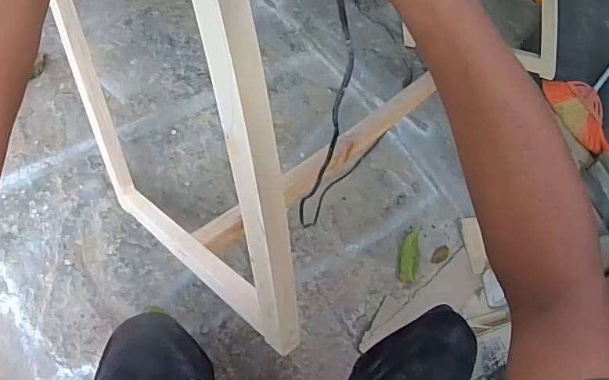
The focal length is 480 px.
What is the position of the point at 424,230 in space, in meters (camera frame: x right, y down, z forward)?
(0.319, 0.110, 1.231)

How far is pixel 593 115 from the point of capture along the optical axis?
5.216 ft

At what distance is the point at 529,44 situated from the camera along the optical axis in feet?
6.444

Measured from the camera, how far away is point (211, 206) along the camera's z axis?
1.098 m

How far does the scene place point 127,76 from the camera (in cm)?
122.1

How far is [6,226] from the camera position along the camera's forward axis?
910 mm

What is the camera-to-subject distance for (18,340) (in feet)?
2.658

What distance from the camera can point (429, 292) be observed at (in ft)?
3.780

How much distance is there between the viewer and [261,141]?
0.489 meters

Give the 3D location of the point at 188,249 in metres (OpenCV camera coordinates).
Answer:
(-0.200, 0.106, 0.832)

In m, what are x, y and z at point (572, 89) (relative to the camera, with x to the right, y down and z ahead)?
(1.091, -0.325, 1.657)

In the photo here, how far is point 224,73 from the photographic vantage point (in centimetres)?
44.2
